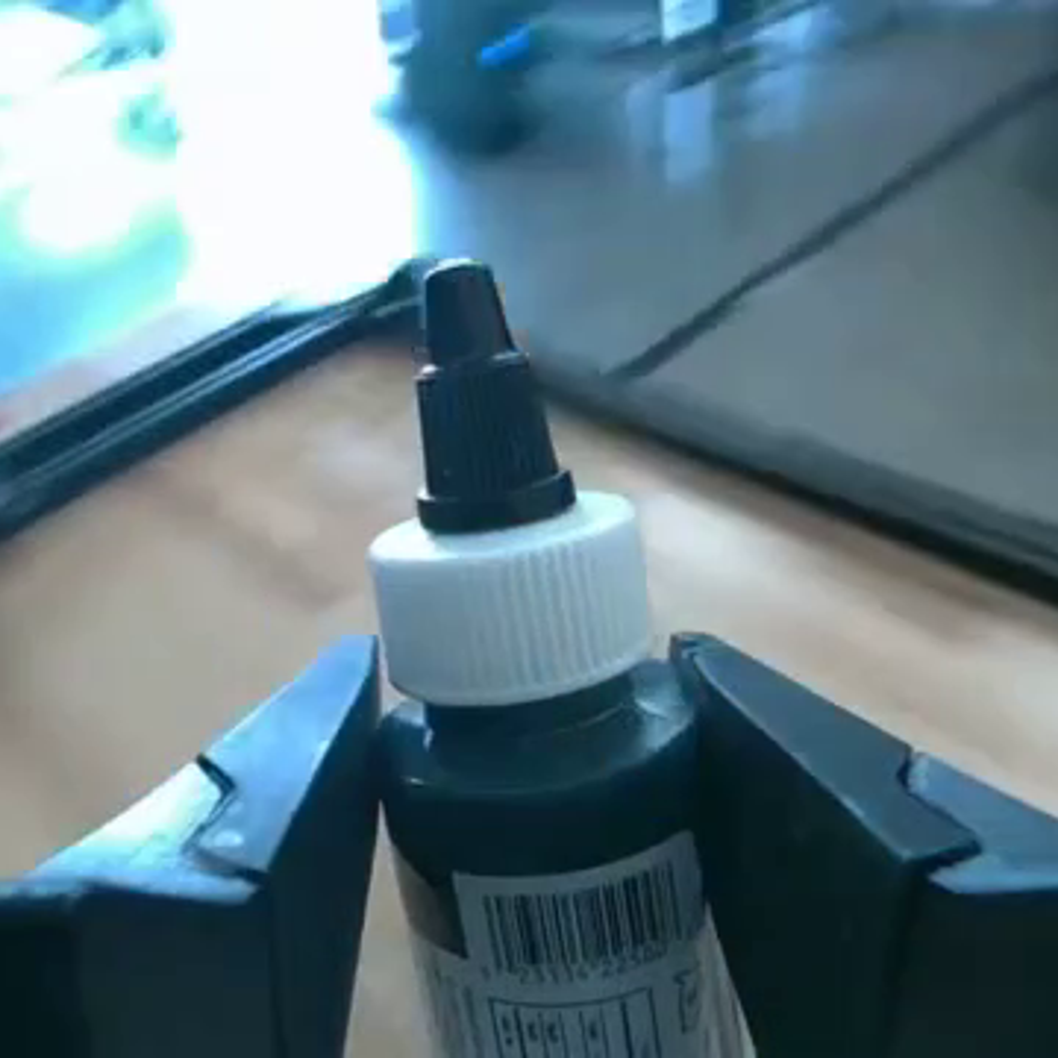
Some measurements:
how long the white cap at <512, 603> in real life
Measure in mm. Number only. 26
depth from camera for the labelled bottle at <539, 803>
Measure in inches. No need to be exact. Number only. 3
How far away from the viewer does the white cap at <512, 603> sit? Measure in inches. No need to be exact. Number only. 4
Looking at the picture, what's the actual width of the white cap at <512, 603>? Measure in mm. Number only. 16
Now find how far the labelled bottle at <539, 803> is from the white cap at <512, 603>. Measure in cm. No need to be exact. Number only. 2
